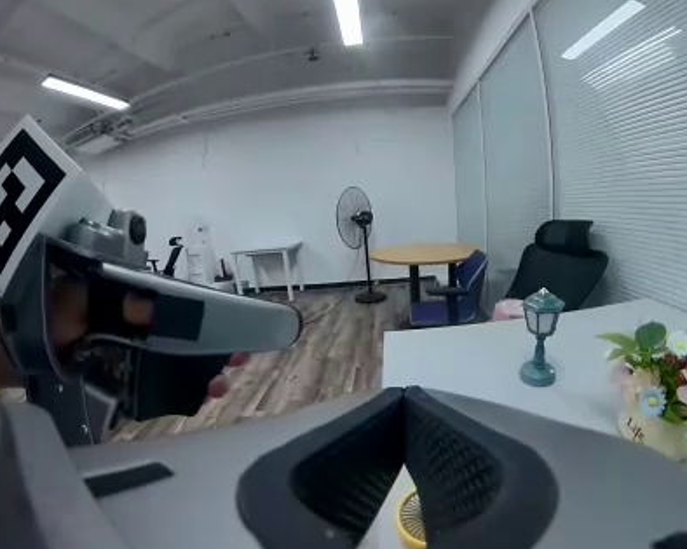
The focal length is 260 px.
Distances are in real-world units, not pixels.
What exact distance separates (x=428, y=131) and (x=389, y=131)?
538 millimetres

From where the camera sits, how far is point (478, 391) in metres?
0.43

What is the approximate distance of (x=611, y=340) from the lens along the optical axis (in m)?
0.23

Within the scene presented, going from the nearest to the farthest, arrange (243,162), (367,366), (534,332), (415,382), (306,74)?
(534,332), (415,382), (367,366), (306,74), (243,162)

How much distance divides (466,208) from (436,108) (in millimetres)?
1583

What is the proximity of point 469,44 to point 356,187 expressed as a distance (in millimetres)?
2241

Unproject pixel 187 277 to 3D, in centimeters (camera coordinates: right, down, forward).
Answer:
(-251.5, 7.4, 413.8)

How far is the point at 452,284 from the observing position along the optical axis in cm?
213.6

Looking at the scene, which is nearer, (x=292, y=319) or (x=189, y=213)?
(x=292, y=319)

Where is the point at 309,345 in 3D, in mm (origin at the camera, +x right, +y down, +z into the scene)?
(-305, 621, 2319)

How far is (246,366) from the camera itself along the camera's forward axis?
81.54 inches

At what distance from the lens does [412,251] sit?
2.12 meters

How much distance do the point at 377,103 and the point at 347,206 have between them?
1.53 m

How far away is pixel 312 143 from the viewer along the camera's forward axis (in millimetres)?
3495

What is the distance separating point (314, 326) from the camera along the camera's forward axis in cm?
273.0

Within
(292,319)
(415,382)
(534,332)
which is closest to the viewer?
(292,319)

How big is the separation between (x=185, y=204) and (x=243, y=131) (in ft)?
4.71

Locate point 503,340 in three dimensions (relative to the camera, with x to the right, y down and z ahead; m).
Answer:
(0.401, 0.178, 0.587)

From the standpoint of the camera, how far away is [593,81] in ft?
2.15

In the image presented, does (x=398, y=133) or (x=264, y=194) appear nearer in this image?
(x=398, y=133)

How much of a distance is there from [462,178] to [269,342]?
335.9cm

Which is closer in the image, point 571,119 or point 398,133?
point 571,119

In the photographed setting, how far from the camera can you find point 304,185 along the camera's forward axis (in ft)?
11.94
